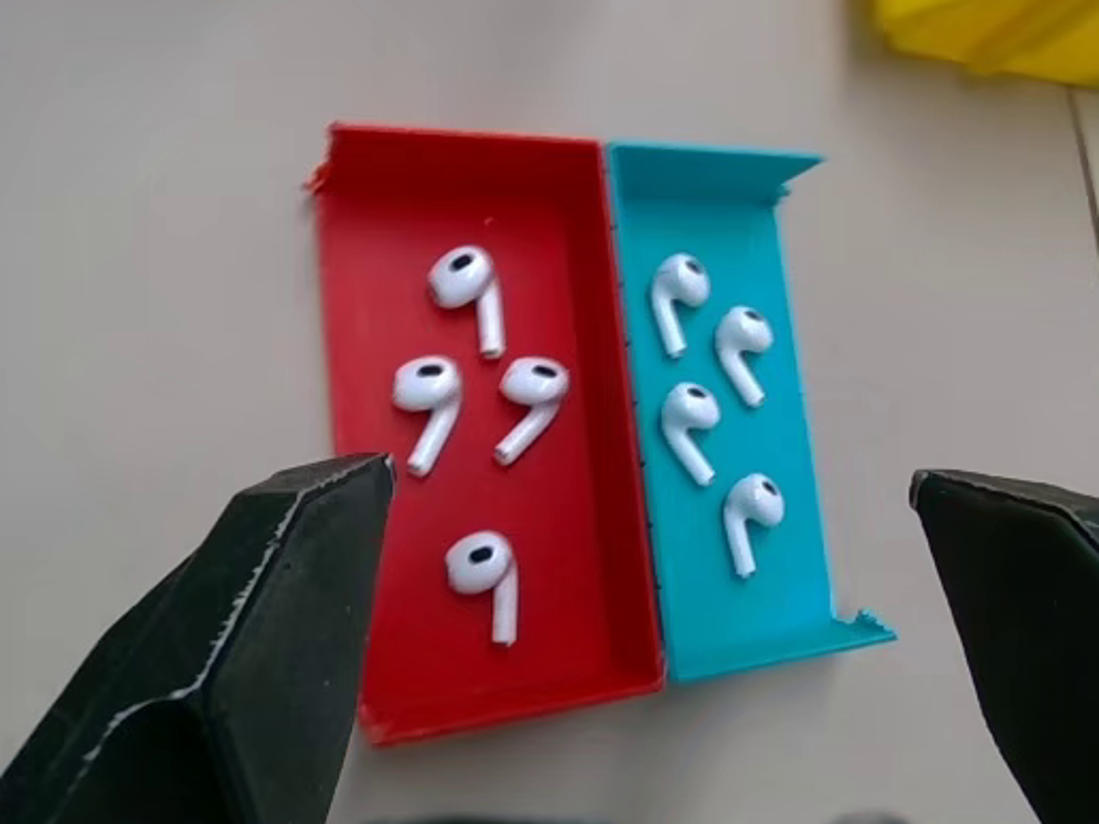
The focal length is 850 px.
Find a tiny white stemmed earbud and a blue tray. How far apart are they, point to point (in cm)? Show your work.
Tiny white stemmed earbud: at (479, 562), depth ~ 21.7 cm
Blue tray: at (745, 632), depth ~ 24.4 cm
Gap in the image plane ~ 7.7 cm
Depth gap = 24.4 - 21.7 = 2.7 cm
Straight-line distance = sqrt(gap in the image plane**2 + depth gap**2) = sqrt(7.7**2 + 2.7**2) = 8.2 cm
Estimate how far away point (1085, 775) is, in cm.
7.1
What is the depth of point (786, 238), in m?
0.280
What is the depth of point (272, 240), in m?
0.223
